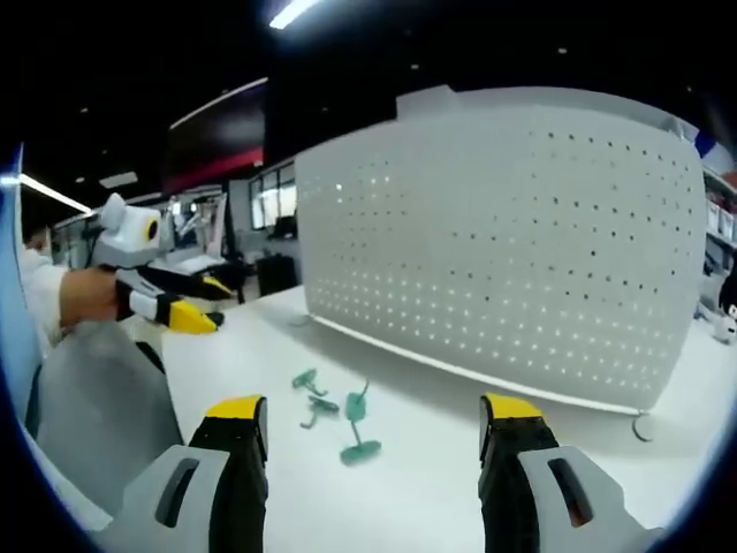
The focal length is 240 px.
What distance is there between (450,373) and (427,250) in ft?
0.615

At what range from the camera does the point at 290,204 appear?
500.0 centimetres

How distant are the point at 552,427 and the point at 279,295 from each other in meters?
0.748

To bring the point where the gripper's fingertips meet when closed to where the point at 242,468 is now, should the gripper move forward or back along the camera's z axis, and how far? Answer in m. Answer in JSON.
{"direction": "back", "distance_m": 0.075}

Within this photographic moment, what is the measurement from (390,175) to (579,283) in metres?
0.290

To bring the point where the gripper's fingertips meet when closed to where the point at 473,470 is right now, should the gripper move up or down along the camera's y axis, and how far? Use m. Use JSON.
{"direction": "down", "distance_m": 0.132}

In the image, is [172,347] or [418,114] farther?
[418,114]

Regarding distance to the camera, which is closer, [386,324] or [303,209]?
[386,324]

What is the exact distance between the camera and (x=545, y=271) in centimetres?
23.0

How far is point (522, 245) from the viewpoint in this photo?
0.794 feet

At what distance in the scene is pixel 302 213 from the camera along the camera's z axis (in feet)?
1.590

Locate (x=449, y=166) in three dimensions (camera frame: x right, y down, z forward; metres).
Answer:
(0.097, -0.149, 0.272)

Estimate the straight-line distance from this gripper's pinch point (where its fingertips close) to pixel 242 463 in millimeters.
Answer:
91

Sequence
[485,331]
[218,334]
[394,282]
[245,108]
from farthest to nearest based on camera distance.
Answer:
[245,108] > [218,334] > [394,282] > [485,331]

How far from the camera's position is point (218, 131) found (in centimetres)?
61.9

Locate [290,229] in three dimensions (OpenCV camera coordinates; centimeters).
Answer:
(-100.4, -67.3, 283.2)

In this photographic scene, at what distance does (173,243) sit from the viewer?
11.048 ft

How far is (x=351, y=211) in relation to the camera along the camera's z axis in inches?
15.55

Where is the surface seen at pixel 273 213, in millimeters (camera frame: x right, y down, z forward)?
(-2208, -1582, 4976)

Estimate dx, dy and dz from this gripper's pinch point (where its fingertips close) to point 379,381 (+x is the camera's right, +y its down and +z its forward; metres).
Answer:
(-0.001, 0.086, 0.209)

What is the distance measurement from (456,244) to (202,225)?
16.004 ft

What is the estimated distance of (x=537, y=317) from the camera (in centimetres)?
24.7

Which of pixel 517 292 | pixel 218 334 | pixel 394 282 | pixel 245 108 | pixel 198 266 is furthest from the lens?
pixel 198 266

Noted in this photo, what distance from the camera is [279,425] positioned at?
0.248m

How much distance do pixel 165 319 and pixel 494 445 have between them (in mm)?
259

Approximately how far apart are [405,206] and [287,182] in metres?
5.363

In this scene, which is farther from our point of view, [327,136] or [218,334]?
[327,136]
